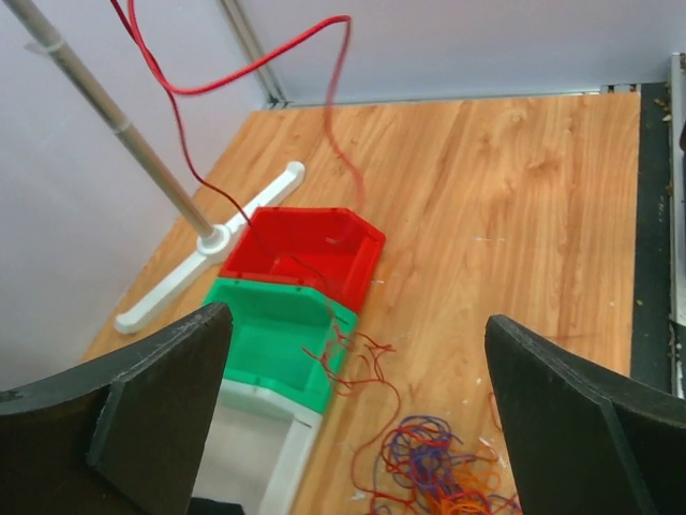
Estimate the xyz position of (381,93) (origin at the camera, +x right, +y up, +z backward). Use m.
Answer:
(0.077, 0.329, -0.932)

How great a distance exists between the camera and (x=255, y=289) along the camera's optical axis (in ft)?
1.818

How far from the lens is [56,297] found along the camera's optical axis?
0.654 metres

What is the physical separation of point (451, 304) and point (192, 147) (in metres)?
0.562

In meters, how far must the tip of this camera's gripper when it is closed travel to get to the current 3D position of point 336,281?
0.474

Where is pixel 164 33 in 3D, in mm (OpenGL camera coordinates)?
(-293, 367, -768)

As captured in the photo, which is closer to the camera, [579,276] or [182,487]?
[182,487]

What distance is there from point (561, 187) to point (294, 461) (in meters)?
0.467

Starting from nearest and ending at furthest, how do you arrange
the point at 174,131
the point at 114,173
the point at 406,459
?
the point at 406,459 → the point at 114,173 → the point at 174,131

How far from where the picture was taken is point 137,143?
544 millimetres

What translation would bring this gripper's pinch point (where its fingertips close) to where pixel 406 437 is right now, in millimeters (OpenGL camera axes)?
(60, -162, -315)

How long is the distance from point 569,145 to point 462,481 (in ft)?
1.541

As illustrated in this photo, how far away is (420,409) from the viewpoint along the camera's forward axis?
18.88 inches

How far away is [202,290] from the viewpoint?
696 mm

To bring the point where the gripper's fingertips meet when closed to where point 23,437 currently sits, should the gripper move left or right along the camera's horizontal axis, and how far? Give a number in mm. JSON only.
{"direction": "left", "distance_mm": 46}

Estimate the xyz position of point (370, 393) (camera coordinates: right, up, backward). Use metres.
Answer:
(0.030, -0.150, -0.510)

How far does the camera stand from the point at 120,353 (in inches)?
4.06

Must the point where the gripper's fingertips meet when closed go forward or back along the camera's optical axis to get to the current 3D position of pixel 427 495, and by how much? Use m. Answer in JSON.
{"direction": "forward", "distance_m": 0.270}

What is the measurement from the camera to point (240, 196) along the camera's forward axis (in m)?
0.807

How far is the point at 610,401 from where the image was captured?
0.077m

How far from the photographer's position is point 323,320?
558mm

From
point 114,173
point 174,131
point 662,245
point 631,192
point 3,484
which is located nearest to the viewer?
point 3,484

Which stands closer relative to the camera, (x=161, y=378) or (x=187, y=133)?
(x=161, y=378)

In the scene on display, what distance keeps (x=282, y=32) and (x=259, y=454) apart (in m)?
0.753

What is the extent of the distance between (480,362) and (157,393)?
1.446ft

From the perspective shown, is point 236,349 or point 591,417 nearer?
point 591,417

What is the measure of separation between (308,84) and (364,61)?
149mm
